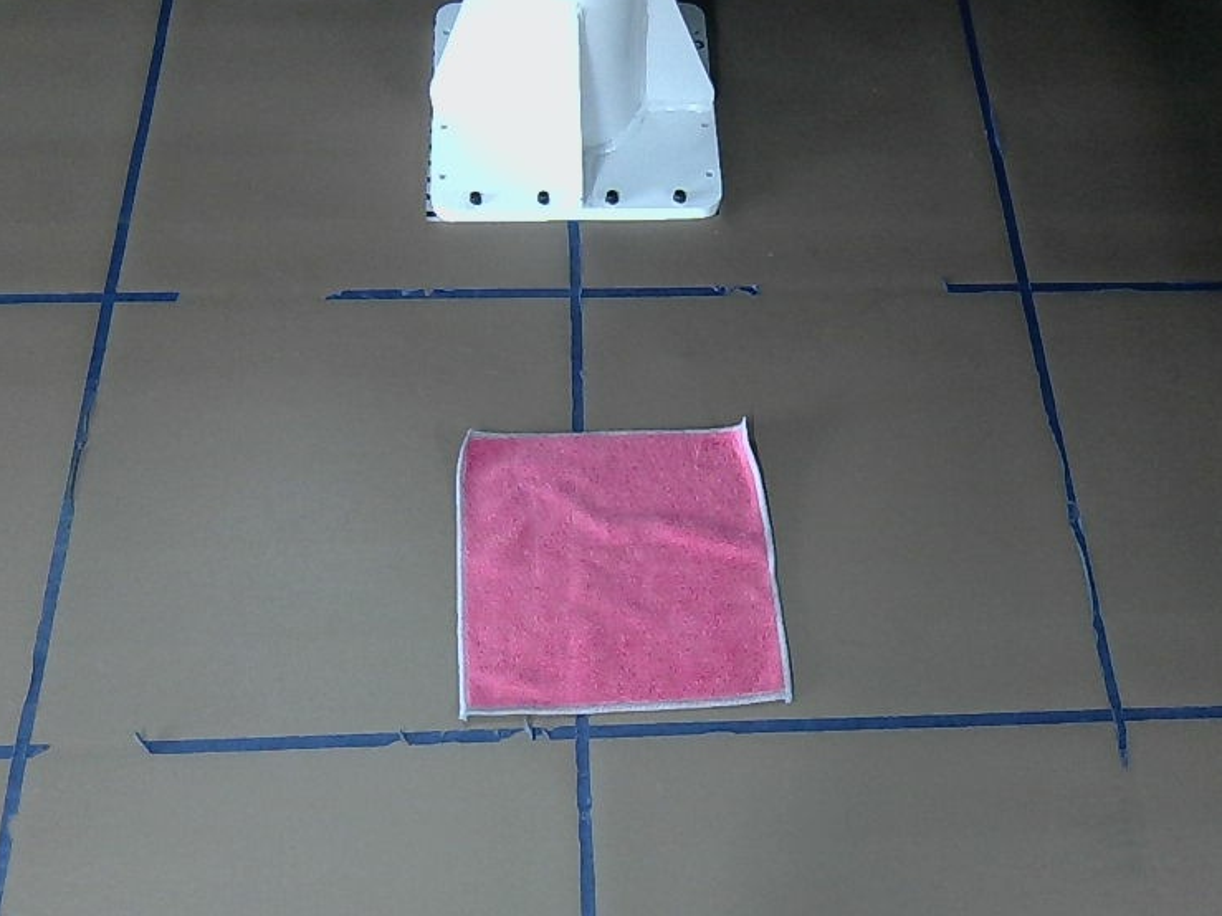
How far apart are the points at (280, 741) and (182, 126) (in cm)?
61.4
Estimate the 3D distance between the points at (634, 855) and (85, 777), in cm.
39.2
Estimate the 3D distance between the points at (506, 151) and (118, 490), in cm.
45.2
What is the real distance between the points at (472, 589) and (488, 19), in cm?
49.6
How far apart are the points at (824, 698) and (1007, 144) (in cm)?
59.3
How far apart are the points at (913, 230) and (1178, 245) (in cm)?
24.8
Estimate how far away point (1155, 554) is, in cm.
91.7
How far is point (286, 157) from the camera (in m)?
1.04
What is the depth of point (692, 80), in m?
1.05
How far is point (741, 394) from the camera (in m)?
0.96
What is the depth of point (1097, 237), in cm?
105.2
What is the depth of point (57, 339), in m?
0.96
